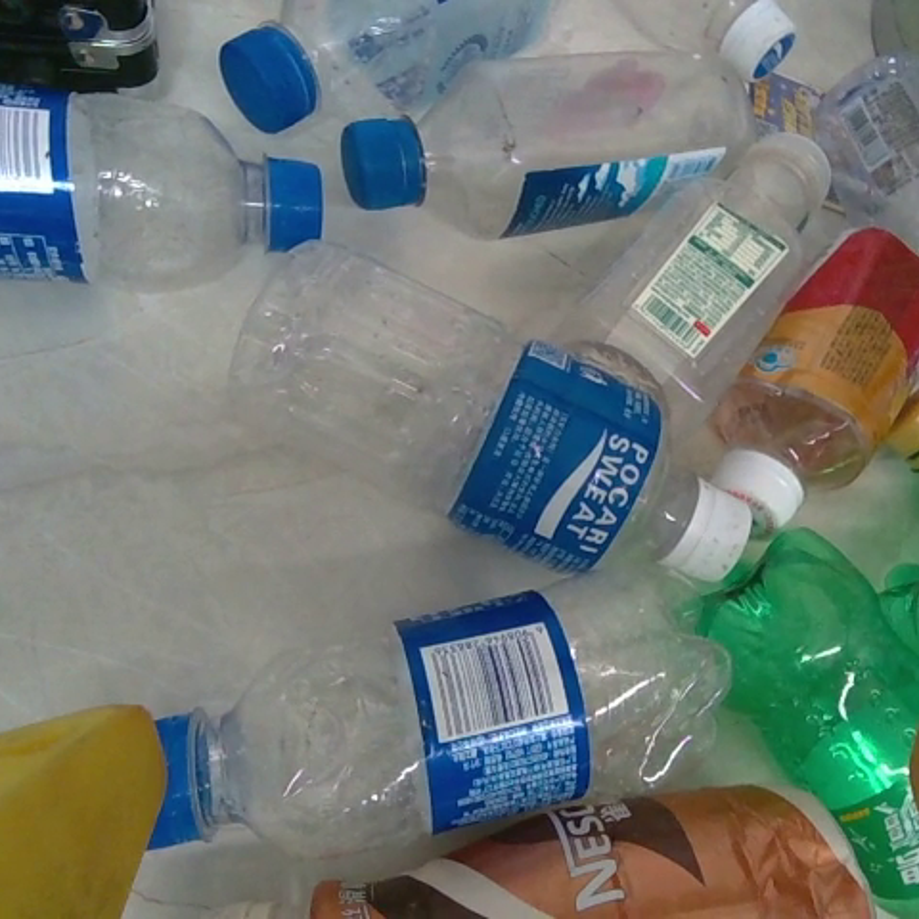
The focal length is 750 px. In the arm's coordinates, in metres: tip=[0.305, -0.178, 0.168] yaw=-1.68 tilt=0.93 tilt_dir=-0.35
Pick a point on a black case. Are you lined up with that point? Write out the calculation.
Black case: pixel (87, 46)
Where the gripper would land, going straight down: (406, 779)
Offset right in the picture ≈ -0.119 m
Offset up in the picture ≈ 0.222 m
Picture right, in the arm's axes = (cos(yaw), sin(yaw)) = (cos(-1.68), sin(-1.68)) = (-0.109, -0.994)
Picture up, in the arm's axes = (-sin(yaw), cos(yaw)) = (0.994, -0.109)
Move = offset right · picture right + offset up · picture up = -0.119 · (-0.109, -0.994) + 0.222 · (0.994, -0.109) = (0.234, 0.094) m
Target = tip + move = (0.305, -0.178) + (0.234, 0.094) = (0.539, -0.084) m
Distance to move = √(0.234² + 0.094²) = 0.252 m
Lined up (within 0.02 m)? 0.252 ≥ 0.02, so no
